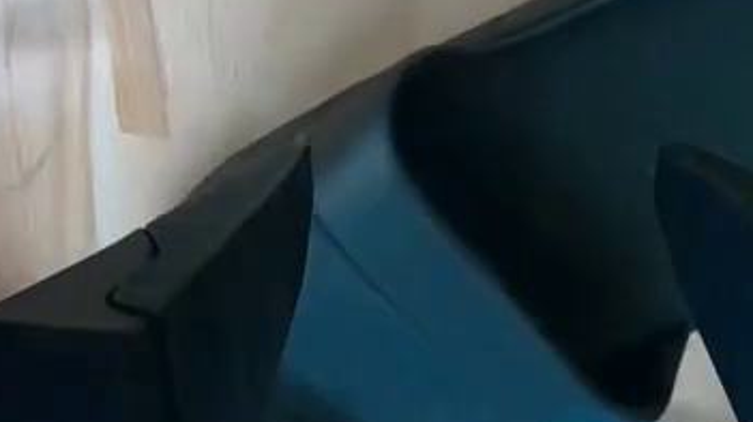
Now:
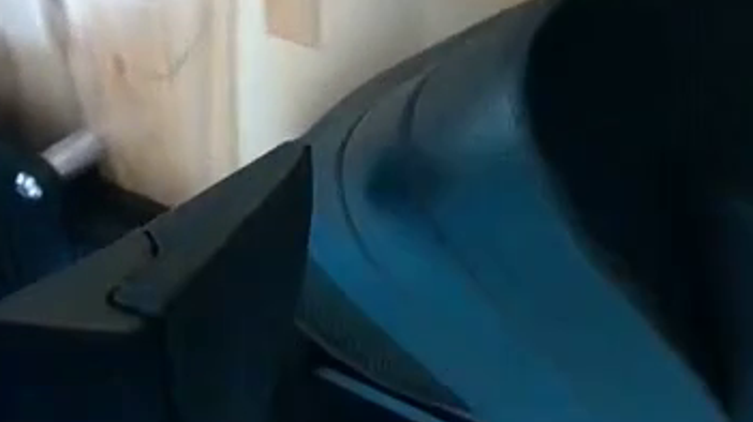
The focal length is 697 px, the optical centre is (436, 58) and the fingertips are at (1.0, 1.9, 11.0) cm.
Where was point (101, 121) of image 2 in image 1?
out of view
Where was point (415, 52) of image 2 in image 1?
[265, 132]
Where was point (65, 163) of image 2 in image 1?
out of view
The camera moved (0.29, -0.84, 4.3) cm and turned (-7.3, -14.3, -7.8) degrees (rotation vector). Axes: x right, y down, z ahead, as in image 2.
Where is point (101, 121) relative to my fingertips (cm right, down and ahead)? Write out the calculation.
Match in image 1: out of view, so can't triangulate
Depth ≈ 22.0 cm
Right of the camera = (x - centre x) · depth / focal length = (101 - 436) · 22.0 / 697 = -10.6 cm
Down from the camera = (y - centre y) · depth / focal length = (121 - 58) · 22.0 / 697 = 2.0 cm
Offset = (right, down, depth) - fingertips = (-10.6, 2.0, 22.0) - (1.0, 1.9, 11.0) = (-11.6, 0.1, 11.0) cm
Would closing now pinch that exact spot? no
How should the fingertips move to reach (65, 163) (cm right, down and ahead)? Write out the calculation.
Match in image 1: out of view, so can't triangulate
Depth ≈ 22.4 cm
Right of the camera = (x - centre x) · depth / focal length = (65 - 436) · 22.4 / 697 = -11.9 cm
Down from the camera = (y - centre y) · depth / focal length = (163 - 58) · 22.4 / 697 = 3.4 cm
Offset = (right, down, depth) - fingertips = (-11.9, 3.4, 22.4) - (1.0, 1.9, 11.0) = (-12.9, 1.5, 11.4) cm
Would closing now pinch that exact spot? no
